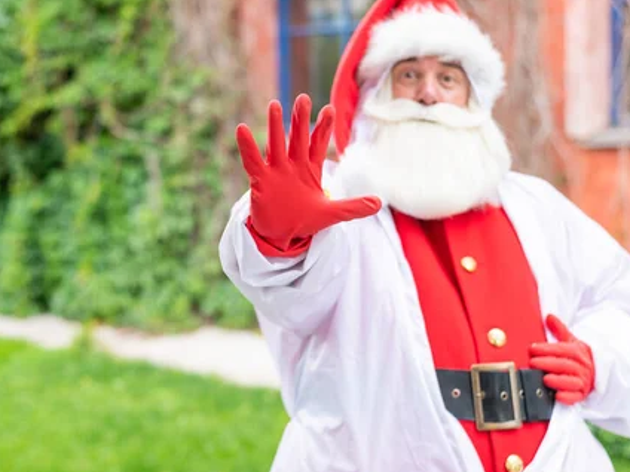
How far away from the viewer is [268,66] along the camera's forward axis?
712cm

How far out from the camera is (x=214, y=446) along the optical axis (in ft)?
13.5

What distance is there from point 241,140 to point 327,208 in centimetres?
20

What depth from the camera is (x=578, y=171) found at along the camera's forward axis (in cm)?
597

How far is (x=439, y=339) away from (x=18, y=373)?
4.09 meters

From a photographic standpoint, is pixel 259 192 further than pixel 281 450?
No

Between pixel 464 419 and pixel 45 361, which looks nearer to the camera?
pixel 464 419

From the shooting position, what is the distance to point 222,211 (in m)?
7.01

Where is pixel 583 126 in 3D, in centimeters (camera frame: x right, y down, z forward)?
(167, -68, 590)

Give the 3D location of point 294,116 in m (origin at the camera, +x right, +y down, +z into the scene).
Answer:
(-0.04, -0.21, 1.62)

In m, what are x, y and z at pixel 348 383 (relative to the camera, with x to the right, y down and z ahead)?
(0.07, 0.30, 1.92)

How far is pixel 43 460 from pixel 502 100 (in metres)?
3.58

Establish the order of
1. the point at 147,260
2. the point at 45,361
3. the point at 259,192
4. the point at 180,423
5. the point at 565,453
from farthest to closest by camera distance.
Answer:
the point at 147,260 > the point at 45,361 > the point at 180,423 > the point at 565,453 > the point at 259,192

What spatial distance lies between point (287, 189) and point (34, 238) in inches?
257

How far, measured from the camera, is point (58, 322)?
7300mm

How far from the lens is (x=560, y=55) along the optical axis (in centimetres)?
601

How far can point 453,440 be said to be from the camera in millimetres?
1896

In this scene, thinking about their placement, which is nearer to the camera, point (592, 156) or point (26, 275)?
point (592, 156)

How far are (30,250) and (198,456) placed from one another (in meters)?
4.30

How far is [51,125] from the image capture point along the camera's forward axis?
7.38 metres

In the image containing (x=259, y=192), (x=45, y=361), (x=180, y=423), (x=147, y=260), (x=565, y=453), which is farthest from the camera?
(x=147, y=260)

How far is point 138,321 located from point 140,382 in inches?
66.6

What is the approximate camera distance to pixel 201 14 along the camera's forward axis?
7.05 m
